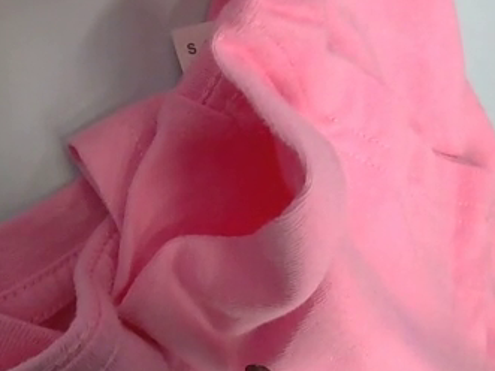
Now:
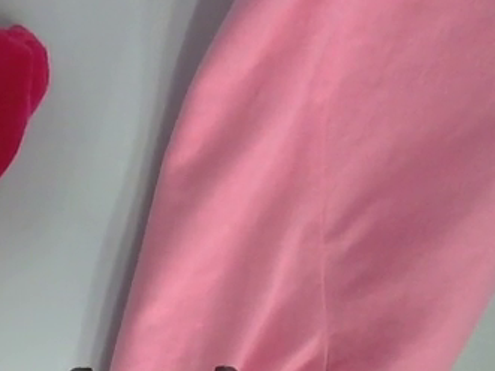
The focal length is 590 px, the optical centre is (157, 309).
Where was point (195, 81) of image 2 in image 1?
out of view
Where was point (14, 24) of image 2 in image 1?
out of view
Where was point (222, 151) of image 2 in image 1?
out of view
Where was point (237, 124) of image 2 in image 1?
out of view
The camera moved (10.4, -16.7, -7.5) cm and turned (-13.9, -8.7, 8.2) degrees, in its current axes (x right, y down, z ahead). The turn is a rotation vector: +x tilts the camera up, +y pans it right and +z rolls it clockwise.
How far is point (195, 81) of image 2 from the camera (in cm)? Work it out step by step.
Match in image 1: out of view, so can't triangulate
Depth ≈ 19.5 cm
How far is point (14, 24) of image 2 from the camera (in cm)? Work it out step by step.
Match in image 1: out of view, so can't triangulate
Depth ≈ 17.8 cm
